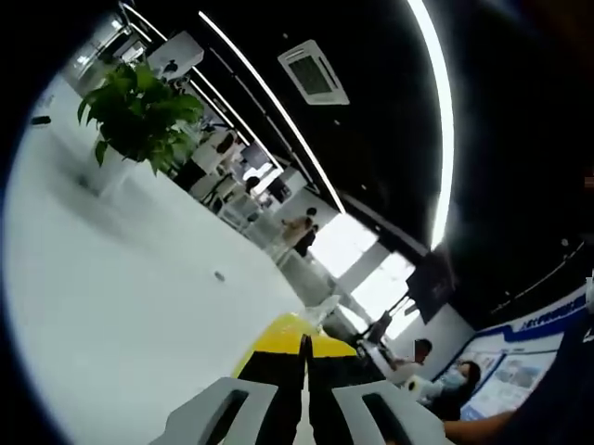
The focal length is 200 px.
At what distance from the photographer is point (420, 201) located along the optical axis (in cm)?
284.7

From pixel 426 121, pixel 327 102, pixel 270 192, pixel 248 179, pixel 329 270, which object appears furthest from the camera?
pixel 329 270

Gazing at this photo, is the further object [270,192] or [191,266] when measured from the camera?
[270,192]

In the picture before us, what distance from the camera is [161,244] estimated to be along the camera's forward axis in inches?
16.23

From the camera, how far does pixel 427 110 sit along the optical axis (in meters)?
1.35

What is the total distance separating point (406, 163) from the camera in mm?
2387

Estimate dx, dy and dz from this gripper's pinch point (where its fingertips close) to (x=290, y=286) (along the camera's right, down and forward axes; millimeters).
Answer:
(-101, 238, 1119)

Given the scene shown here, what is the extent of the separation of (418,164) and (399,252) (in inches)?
119.78

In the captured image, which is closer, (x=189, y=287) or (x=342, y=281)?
(x=189, y=287)

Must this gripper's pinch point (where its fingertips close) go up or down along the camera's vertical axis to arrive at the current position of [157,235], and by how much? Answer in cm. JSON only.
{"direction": "up", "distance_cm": 7.0}

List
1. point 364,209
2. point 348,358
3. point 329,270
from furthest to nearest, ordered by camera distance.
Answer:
point 329,270
point 364,209
point 348,358

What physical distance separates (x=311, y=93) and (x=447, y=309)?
494.7 cm

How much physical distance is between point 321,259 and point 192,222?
4989mm

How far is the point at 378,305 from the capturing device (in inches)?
172.34

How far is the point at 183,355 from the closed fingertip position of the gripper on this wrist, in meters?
0.27

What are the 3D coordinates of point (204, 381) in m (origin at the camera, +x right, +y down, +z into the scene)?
(-0.168, 0.229, 0.230)

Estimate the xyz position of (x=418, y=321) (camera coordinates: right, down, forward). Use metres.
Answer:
(2.519, 1.794, 3.696)

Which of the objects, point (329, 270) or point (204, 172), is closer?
point (204, 172)

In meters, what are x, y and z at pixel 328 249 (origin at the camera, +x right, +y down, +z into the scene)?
(0.602, 0.220, 5.630)

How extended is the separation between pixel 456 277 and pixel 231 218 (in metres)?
4.44

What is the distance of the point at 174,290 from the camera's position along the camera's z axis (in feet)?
1.13

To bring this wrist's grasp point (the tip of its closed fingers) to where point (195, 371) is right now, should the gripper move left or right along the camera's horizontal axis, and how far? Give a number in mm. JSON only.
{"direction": "left", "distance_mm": 182}

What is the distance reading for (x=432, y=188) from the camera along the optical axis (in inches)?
92.65

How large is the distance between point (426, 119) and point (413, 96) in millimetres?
283

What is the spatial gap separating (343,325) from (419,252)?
2815 millimetres

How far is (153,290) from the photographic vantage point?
287 millimetres

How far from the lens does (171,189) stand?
0.70 m
